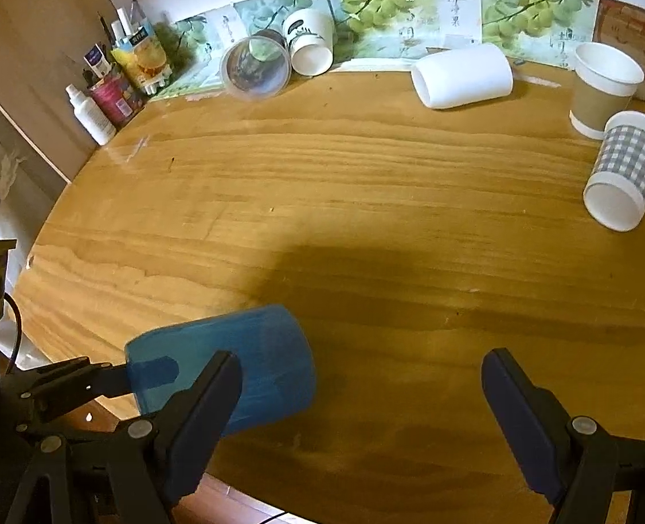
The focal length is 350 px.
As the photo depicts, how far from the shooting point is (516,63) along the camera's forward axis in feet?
1.100

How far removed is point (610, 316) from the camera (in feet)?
0.615

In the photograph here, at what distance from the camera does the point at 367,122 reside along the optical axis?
1.123 ft

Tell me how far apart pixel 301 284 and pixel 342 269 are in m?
0.033

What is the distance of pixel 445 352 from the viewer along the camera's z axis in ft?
0.712

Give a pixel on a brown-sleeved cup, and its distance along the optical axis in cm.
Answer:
[604, 88], 20.3 cm

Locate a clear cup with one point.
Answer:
[255,68]

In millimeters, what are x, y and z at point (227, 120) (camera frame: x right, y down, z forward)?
(-125, -179, 419)

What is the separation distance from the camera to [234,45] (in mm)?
365

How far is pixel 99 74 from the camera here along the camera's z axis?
44.4cm

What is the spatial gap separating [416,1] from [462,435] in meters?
0.483

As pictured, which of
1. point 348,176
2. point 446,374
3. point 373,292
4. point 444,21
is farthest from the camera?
point 444,21

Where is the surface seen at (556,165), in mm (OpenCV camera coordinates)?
(206, -86, 256)

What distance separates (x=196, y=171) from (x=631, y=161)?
423mm

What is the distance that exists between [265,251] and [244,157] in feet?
0.433

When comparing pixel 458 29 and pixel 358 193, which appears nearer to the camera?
pixel 358 193

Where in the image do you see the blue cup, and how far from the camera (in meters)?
[255, 369], 0.177 meters

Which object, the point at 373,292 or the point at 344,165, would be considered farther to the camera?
the point at 344,165

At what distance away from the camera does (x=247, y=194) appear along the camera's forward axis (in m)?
0.339

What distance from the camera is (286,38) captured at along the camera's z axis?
15.93 inches

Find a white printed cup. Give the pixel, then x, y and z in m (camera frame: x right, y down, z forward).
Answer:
[309,40], at (-0.022, -0.267, 0.370)
